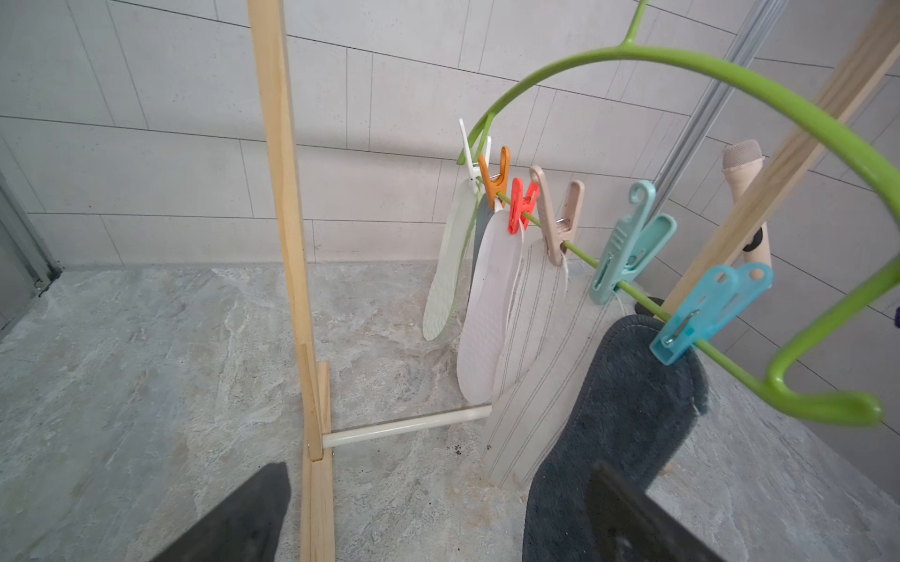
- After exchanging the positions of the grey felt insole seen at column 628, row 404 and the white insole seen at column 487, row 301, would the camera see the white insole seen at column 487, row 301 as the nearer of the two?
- yes
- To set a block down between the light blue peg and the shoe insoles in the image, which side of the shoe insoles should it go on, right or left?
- right
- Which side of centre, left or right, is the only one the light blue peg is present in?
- right
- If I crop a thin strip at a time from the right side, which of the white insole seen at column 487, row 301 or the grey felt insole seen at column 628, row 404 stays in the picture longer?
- the white insole
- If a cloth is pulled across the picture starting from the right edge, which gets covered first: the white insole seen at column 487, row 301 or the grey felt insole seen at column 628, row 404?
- the grey felt insole
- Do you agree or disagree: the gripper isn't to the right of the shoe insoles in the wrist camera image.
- agree
